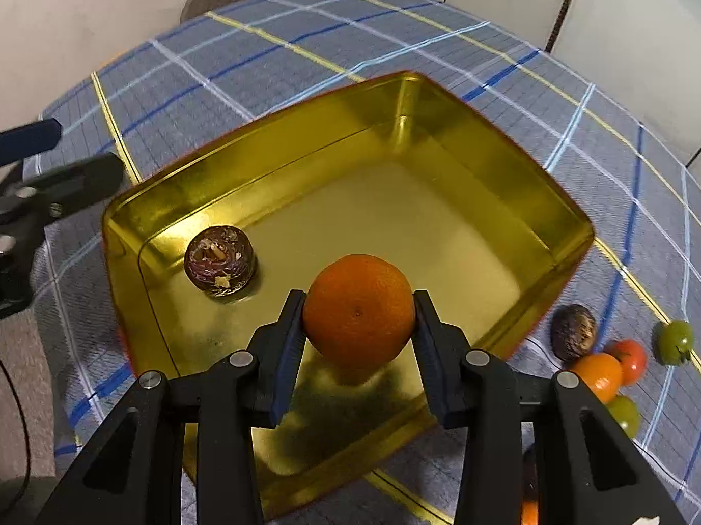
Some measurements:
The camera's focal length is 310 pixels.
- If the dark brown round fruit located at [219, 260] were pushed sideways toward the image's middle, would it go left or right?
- Right
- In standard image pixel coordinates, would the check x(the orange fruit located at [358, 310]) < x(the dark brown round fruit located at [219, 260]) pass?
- No
